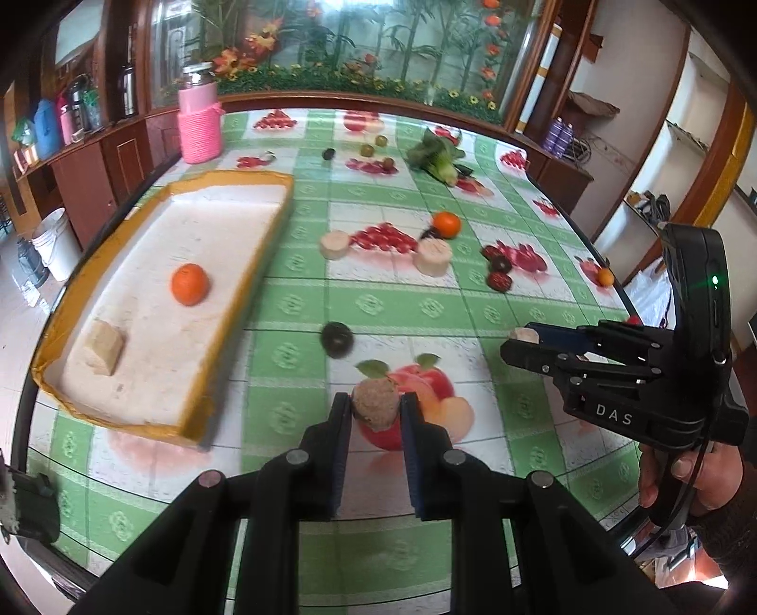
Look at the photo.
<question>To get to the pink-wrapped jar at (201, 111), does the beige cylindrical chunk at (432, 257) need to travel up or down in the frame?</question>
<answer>up</answer>
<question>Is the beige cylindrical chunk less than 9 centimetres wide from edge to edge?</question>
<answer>yep</answer>
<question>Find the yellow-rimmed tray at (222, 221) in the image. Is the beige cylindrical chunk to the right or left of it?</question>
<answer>right</answer>
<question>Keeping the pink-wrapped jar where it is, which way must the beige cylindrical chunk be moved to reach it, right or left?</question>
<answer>left</answer>
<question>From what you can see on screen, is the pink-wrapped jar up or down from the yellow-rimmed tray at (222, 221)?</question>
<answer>up</answer>
